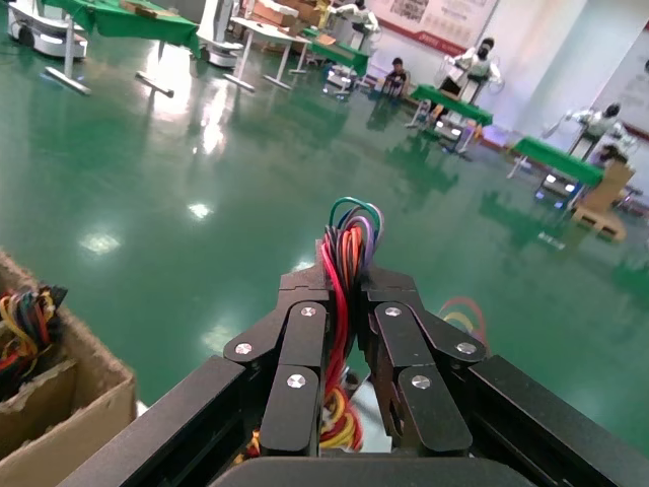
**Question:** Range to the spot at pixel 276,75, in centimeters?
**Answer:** Approximately 499.0 cm.

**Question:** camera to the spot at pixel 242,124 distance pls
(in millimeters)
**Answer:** 3501 mm.

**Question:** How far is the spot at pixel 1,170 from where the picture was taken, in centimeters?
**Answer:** Its depth is about 207.7 cm.

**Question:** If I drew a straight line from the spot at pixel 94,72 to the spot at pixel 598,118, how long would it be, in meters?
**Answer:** approx 5.032 m

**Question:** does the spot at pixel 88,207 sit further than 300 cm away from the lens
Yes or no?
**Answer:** No

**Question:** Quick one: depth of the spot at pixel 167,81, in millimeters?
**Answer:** Roughly 3780 mm from the viewpoint.

